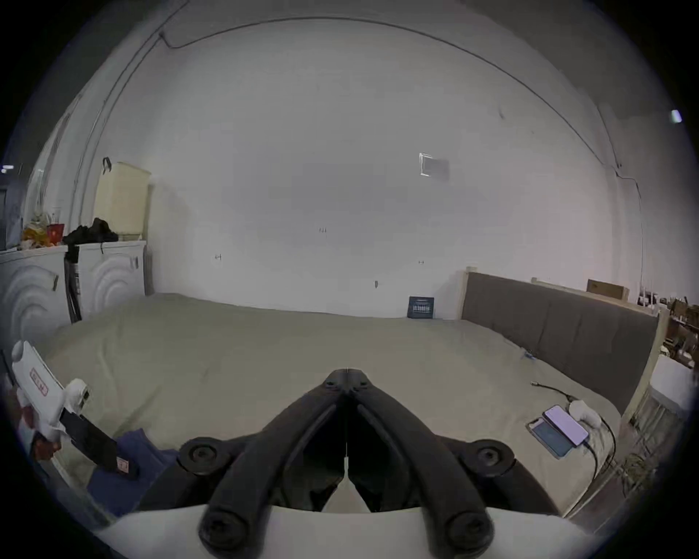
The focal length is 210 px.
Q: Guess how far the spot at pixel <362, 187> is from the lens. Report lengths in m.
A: Roughly 1.127 m.
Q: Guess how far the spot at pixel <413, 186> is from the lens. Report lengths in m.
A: Roughly 1.149 m.
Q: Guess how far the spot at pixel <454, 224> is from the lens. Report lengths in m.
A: Roughly 1.204 m.
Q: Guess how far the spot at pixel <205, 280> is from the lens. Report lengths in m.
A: Roughly 1.111 m.
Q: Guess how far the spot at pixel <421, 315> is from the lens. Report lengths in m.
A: Roughly 1.264 m.
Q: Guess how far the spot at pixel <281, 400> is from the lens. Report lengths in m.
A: Roughly 0.405 m.
